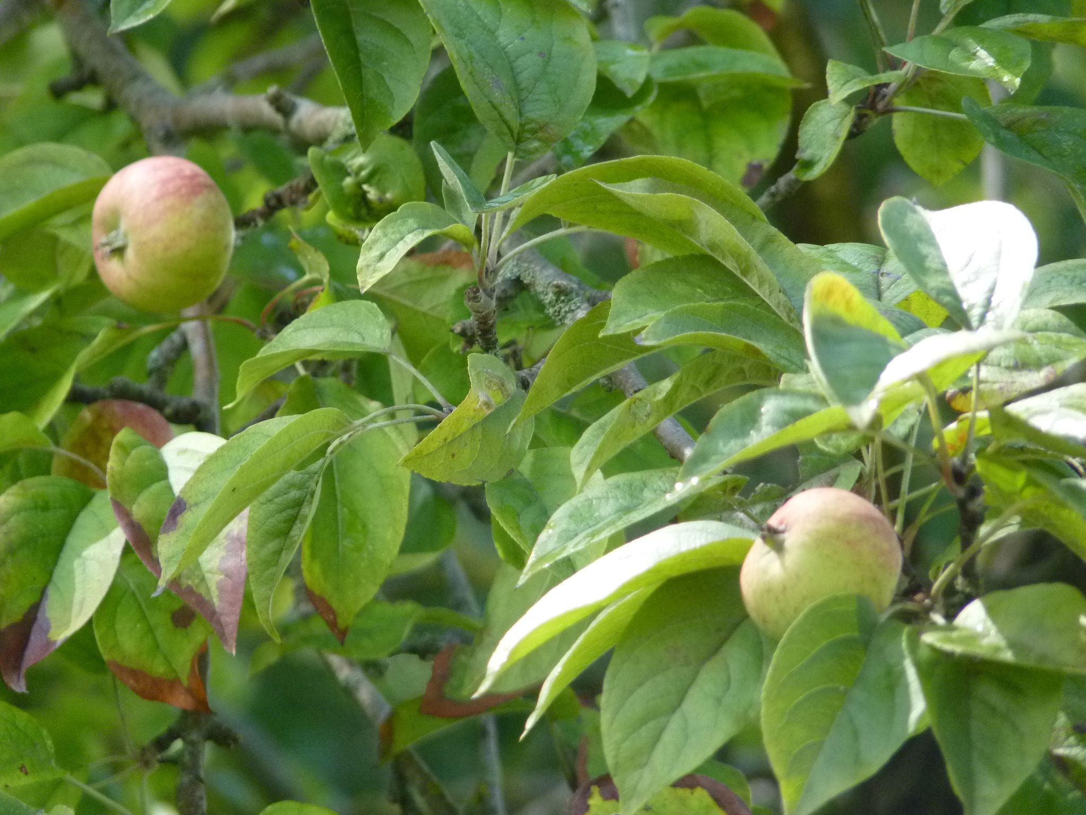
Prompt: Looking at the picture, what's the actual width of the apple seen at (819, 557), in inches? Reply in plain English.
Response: For the apple seen at (819, 557), the width is 1.7 in.

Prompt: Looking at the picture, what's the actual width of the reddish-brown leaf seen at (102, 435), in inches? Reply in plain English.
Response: For the reddish-brown leaf seen at (102, 435), the width is 1.4 in.

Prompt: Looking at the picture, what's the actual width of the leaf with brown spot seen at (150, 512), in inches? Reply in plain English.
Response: For the leaf with brown spot seen at (150, 512), the width is 1.6 in.

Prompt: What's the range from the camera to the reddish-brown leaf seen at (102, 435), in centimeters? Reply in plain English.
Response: The camera sees the reddish-brown leaf seen at (102, 435) at a depth of 69.3 cm.

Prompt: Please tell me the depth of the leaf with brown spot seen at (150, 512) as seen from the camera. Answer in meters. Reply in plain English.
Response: Seen from the camera, the leaf with brown spot seen at (150, 512) lies at a depth of 0.581 m.

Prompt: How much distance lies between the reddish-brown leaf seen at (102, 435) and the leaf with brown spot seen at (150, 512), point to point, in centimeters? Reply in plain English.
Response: The straight-line distance between the reddish-brown leaf seen at (102, 435) and the leaf with brown spot seen at (150, 512) is 12.4 cm.

